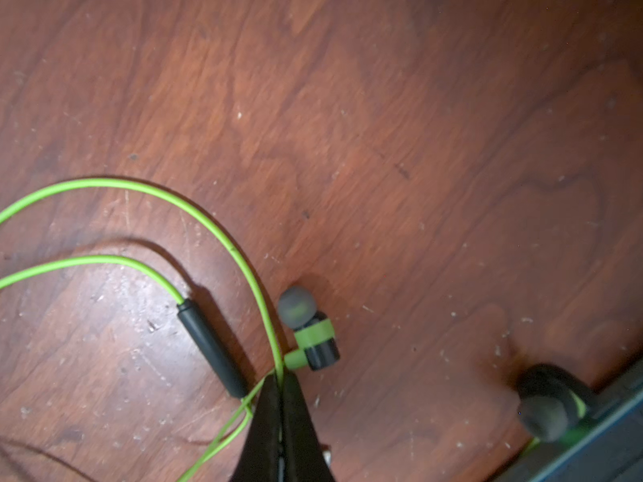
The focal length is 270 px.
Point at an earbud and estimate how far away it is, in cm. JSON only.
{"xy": [305, 320], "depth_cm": 8.6}
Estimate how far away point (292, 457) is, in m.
0.059
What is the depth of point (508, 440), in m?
0.099
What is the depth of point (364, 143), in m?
0.081
